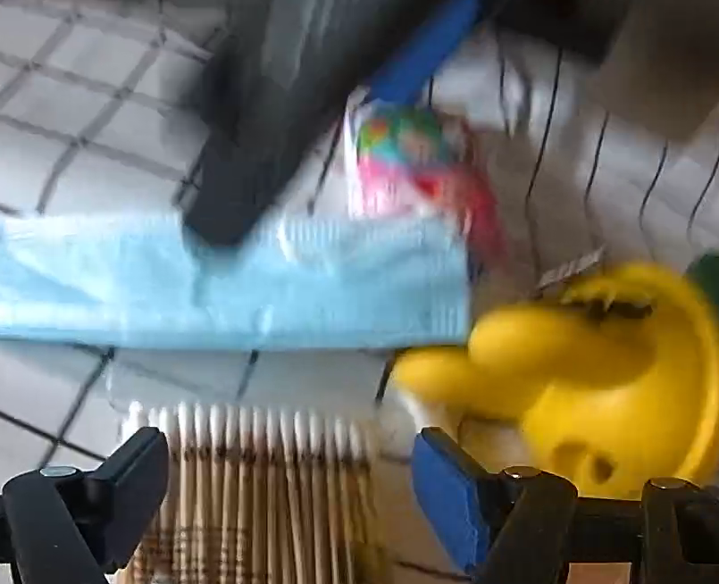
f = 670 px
What's the depth of the small printed packet in this frame?
Answer: The range from the camera to the small printed packet is 237 mm.
Give the pixel coordinates of the rubber toy.
Answer: (599, 379)
